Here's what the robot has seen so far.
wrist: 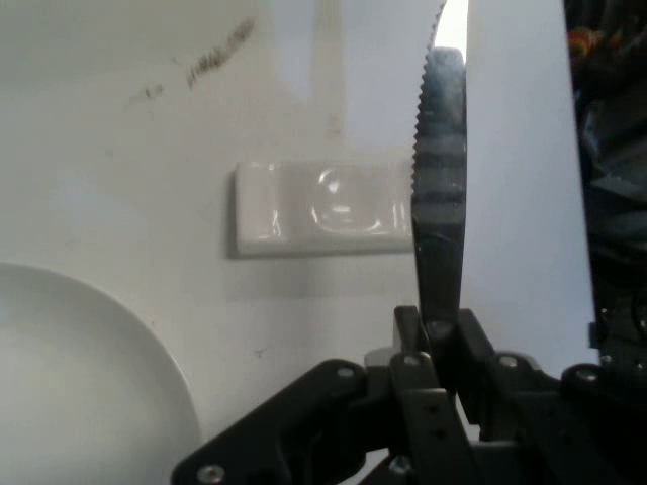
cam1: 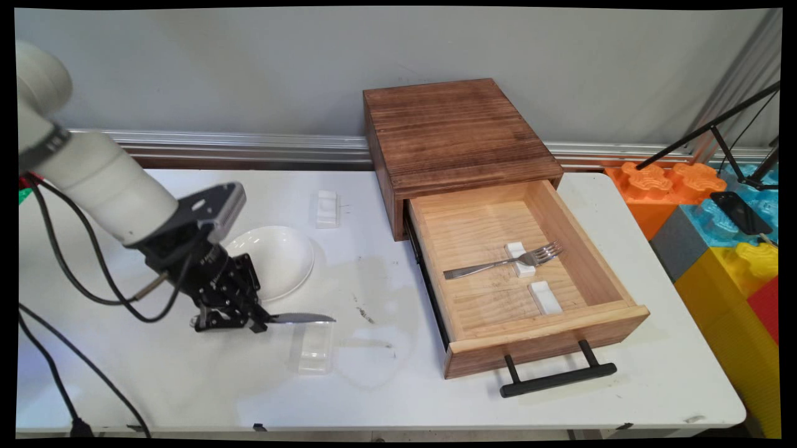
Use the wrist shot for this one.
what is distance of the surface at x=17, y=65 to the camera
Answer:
approx. 11.2 inches
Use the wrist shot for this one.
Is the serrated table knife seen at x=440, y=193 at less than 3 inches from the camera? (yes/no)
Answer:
no
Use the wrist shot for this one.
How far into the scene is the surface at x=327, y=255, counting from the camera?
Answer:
approx. 11.3 inches
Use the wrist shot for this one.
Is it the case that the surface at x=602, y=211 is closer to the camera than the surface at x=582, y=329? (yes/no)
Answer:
no
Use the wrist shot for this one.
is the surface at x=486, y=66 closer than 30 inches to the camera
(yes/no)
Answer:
yes
